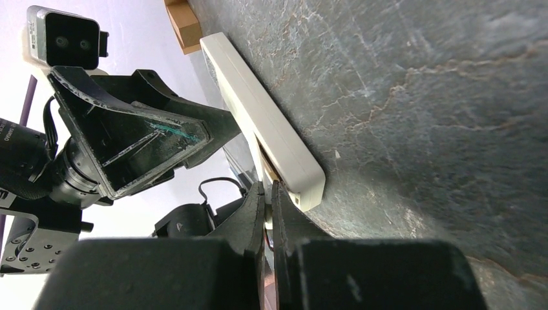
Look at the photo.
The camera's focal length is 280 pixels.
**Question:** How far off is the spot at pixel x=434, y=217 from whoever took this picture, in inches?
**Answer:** About 3.1 in

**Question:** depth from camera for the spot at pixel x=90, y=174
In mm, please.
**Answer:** About 233 mm

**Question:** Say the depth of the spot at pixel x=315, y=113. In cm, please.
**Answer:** About 12.5 cm

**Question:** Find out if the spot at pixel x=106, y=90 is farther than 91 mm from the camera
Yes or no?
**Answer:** Yes

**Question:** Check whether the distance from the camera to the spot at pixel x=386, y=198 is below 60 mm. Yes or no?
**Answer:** No

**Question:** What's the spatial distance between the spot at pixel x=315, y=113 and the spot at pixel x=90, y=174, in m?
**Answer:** About 0.206 m

